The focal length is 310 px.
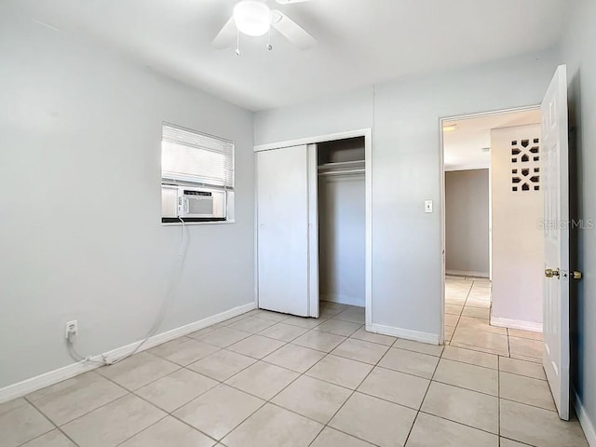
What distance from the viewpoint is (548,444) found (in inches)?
61.7

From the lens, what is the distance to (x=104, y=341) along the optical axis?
2.48 m

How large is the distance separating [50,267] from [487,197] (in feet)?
24.0

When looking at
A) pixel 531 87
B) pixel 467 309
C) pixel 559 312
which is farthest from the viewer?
pixel 467 309

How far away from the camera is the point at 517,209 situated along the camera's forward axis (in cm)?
333

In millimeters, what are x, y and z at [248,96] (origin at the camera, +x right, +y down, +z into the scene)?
(-555, -1417, 3422)

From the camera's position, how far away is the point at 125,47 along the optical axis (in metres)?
2.44

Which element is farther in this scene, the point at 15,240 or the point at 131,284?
the point at 131,284

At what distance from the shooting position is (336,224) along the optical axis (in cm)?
432

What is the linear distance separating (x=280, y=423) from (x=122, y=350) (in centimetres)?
161

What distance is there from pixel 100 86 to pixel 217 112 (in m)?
1.24

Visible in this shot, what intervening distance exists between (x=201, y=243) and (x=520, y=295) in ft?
11.4

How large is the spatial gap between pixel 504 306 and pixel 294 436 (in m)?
2.86

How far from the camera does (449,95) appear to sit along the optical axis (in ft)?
9.22

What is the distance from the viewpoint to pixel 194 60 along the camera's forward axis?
8.55 feet

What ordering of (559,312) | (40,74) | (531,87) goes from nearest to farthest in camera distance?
1. (559,312)
2. (40,74)
3. (531,87)

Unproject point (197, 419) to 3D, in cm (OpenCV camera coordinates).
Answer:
(-59, 115, 180)

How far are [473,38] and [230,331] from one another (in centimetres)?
335

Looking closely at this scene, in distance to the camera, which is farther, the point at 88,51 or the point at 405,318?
the point at 405,318

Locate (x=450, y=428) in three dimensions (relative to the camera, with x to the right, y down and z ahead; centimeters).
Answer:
(85, 114, 171)

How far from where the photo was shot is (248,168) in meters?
3.91

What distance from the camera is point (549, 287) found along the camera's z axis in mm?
2059

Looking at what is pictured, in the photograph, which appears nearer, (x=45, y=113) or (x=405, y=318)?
(x=45, y=113)
